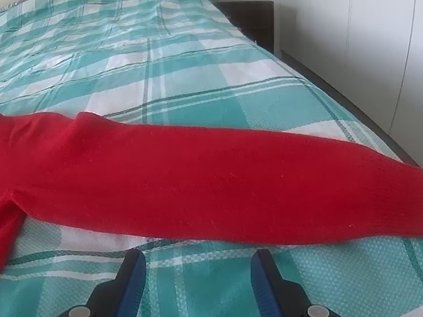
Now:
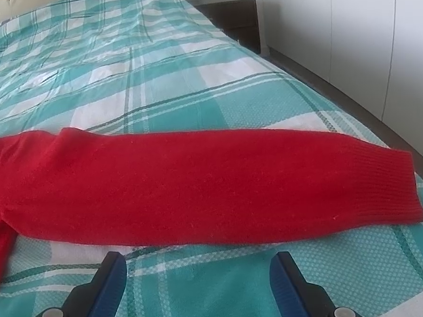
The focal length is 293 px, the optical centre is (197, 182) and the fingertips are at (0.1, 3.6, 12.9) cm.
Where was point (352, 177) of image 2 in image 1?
[369, 188]
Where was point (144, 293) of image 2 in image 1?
[160, 285]
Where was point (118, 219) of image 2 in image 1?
[134, 209]
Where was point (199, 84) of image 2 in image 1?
[220, 82]
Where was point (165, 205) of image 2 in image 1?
[184, 199]
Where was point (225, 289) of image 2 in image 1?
[243, 287]
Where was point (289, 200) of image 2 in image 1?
[307, 205]
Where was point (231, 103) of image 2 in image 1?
[252, 103]
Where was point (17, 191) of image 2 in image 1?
[29, 173]
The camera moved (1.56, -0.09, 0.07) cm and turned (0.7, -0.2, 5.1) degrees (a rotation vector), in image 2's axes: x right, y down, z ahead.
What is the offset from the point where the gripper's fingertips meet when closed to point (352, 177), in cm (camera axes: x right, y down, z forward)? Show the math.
Match in image 1: (369, 188)
Lens distortion: too large to triangulate
Depth ≈ 17.5 cm
Right of the camera ≈ 10.3 cm
Down from the camera ≈ -0.3 cm
From the fingertips = (right, down, depth) − fingertips = (10.3, -0.3, 17.5) − (0.1, 3.6, 12.9) = (10.2, -3.9, 4.6) cm
Would the fingertips close on that exact spot? no
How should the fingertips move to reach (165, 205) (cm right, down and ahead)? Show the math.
Match in image 1: (184, 199)
Lens distortion: small
Without the rotation = (184, 199) rotated by (-0.7, 0.2, -5.1) degrees = (187, 204)
Shift in x = 187 − 165 = 22 px
Pixels from centre = 187 − 197 = -10 px
Depth = (focal length × move right − pixels from centre × move ahead) / shift = (293 × 1.56 − (-10) × 0.07) / 22 = (457.08 − (-0.7)) / 22 = 457.78 / 22 = 20.8 cm
Right of the camera = (x − centre x) × depth / focal length = (165 − 197) × 20.8 / 293 = -2.3 cm
Down from the camera = (y − centre y) × depth / focal length = (205 − 182) × 20.8 / 293 = 1.6 cm
From the fingertips = (right, down, depth) − fingertips = (-2.3, 1.6, 20.8) − (0.1, 3.6, 12.9) = (-2.4, -2.0, 7.9) cm
Would the fingertips close on that exact spot? no
